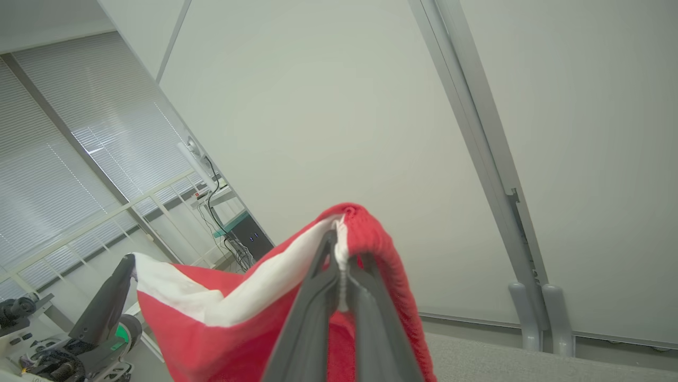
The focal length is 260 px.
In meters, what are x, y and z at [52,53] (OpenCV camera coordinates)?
(-2.484, -1.374, 2.094)

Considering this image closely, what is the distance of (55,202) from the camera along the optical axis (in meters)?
2.073

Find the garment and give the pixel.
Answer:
[254, 297]

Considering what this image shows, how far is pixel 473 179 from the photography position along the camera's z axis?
0.543 metres

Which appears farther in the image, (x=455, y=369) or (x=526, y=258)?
(x=526, y=258)

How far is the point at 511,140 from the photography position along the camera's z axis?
463 millimetres

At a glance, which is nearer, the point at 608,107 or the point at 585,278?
the point at 608,107

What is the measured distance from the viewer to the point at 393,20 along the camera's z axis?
461mm

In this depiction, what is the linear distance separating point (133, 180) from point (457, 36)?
9.629 feet

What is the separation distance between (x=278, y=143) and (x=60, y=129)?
260.8 cm

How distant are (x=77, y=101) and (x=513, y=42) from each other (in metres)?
3.229

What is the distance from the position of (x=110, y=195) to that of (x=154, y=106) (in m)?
0.981

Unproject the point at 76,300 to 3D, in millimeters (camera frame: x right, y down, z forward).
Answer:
(-2218, 732, 2106)

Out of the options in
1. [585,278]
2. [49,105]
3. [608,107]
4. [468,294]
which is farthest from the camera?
[49,105]

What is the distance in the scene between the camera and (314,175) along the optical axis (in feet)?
2.630

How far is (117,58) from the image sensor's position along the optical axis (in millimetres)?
2408

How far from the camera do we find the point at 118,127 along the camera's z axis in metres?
2.389

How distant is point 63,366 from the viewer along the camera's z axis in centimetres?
19.7
